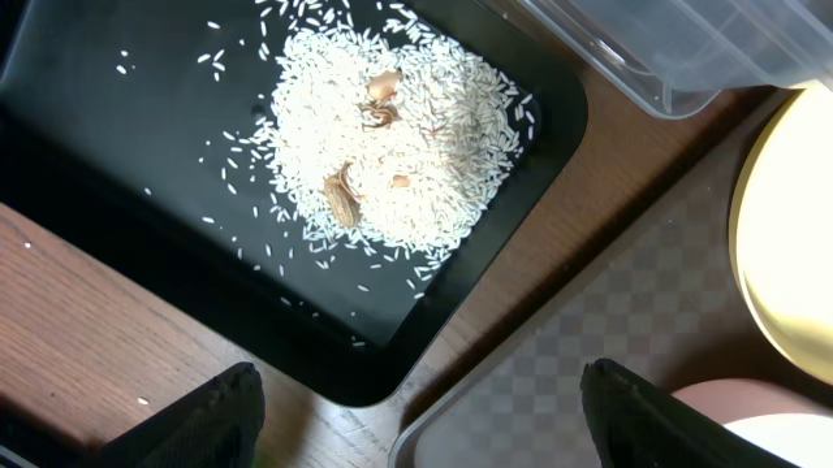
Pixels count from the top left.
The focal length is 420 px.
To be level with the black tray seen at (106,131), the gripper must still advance 15.5 centimetres.
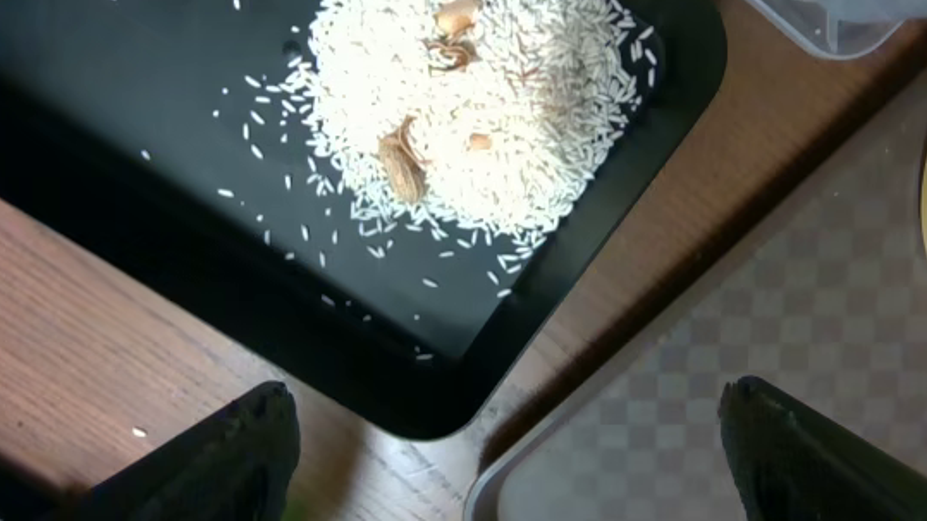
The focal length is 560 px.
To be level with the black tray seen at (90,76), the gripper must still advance 15.5 centimetres.
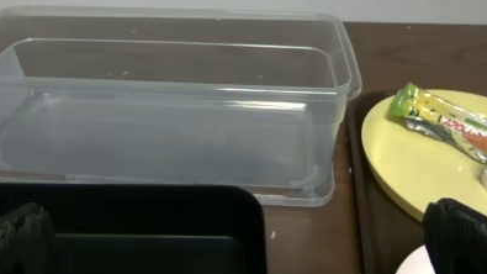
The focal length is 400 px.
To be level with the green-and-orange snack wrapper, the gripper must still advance 22.7 centimetres.
